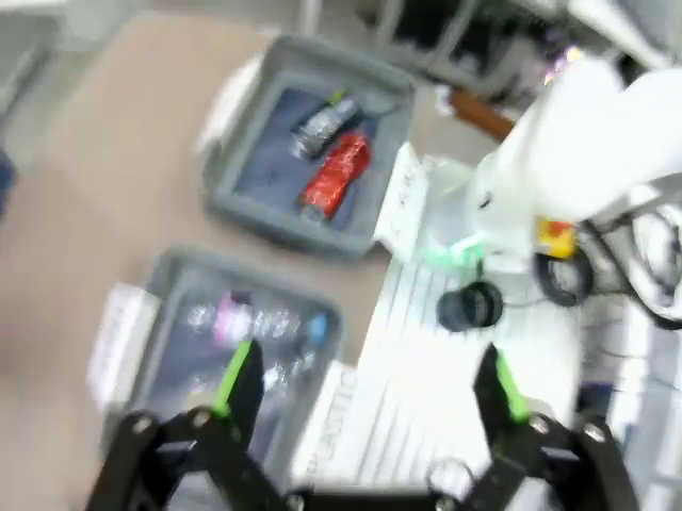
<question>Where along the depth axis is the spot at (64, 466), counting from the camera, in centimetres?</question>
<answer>35.6 cm</answer>
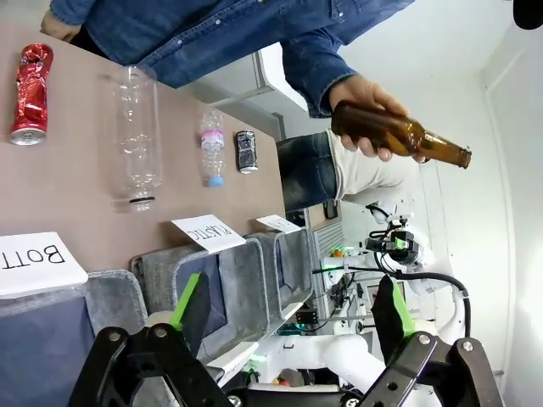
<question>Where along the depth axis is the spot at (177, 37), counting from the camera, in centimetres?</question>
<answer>44.3 cm</answer>
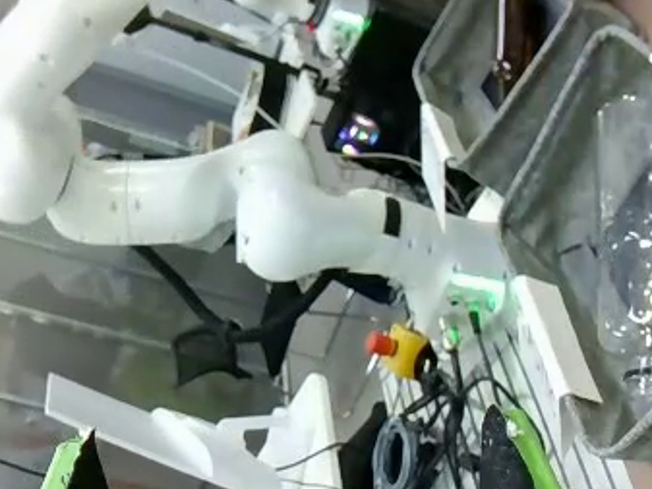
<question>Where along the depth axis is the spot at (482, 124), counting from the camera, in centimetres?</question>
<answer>83.4 cm</answer>
